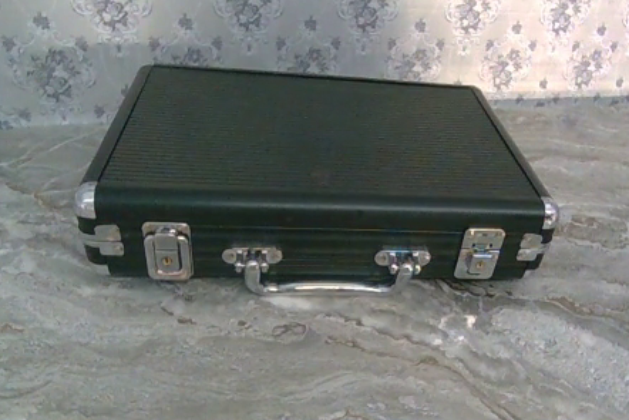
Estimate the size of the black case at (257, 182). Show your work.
True span ≈ 28.9 cm
Endpoints: (87, 170), (554, 203)
Span in the image = √((554 - 87)² + (203 - 170)²) = 468 px
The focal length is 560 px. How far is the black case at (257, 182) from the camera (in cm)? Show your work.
Distance = focal length · true span / span in the image = 560 · 28.9 / 468 = 34.6 cm
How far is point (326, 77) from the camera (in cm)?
47.6
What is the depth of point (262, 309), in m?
0.355
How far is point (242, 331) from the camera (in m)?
0.340
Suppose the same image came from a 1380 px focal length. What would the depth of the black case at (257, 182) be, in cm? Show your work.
Distance = focal length · true span / span in the image = 1380 · 28.9 / 468 = 85.2 cm
